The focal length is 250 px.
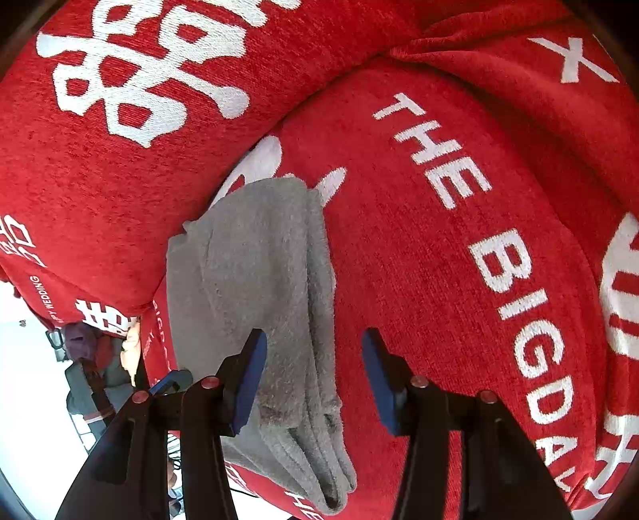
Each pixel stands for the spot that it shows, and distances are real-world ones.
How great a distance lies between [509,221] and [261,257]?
0.169 m

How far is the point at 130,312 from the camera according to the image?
56.1 cm

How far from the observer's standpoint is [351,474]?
5.80 inches

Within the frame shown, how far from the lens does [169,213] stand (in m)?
0.250

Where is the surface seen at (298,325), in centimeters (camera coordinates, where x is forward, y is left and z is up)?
(15.2, 1.0, -3.3)

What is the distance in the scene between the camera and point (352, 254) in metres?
0.167

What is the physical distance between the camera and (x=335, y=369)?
16.0 cm

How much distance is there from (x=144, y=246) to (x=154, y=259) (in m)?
0.053

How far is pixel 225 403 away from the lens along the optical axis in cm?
7.0

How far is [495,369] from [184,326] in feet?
0.943

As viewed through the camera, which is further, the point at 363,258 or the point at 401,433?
the point at 363,258

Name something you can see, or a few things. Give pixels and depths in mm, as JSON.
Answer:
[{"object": "seat", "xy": [499, 260], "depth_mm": 109}]

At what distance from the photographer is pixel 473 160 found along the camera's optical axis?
0.120m

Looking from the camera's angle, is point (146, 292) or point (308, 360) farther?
point (146, 292)

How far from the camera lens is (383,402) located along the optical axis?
80 mm

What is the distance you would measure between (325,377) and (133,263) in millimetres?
352

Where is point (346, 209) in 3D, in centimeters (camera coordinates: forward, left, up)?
(17.1, -2.3, 4.5)

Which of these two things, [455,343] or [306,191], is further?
[306,191]
